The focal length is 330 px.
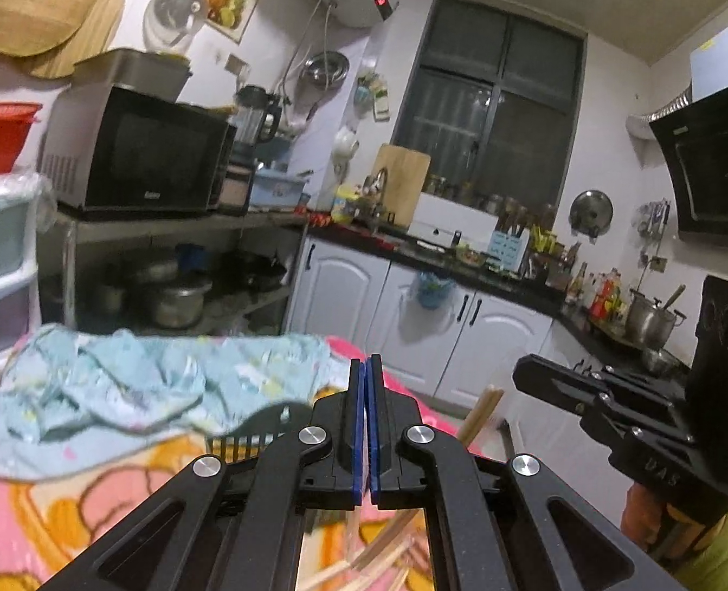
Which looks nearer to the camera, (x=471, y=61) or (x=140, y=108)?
(x=140, y=108)

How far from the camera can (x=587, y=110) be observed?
60.77 inches

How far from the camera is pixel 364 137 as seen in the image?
6.324ft

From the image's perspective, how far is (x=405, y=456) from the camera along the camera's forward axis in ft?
0.250

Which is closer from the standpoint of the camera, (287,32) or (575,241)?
(287,32)

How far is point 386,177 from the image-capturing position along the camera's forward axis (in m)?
1.748

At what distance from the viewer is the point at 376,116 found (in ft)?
6.161

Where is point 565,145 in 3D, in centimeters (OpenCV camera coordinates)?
(130.9, -96.5, 171.9)

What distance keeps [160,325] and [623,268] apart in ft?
7.599

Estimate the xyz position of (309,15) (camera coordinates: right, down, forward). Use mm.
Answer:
(-288, -1500, 1311)

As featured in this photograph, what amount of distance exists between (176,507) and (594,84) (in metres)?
2.569

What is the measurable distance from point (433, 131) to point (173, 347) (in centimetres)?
205.9

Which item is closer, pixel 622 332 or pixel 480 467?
pixel 480 467

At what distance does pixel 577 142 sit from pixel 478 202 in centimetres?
79.2

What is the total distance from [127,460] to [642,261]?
7.248ft

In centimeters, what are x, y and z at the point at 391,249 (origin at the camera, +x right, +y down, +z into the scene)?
(12.4, -20.6, 148.5)

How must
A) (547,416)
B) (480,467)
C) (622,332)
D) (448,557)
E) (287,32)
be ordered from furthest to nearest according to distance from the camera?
1. (287,32)
2. (547,416)
3. (622,332)
4. (480,467)
5. (448,557)

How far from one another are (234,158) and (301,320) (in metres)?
0.940

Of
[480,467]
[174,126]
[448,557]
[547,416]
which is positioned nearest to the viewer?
[448,557]

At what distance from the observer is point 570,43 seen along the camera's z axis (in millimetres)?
1541

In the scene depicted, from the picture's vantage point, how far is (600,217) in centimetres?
161.5

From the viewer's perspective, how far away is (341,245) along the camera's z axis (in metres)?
1.536

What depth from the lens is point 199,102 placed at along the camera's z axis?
1014mm
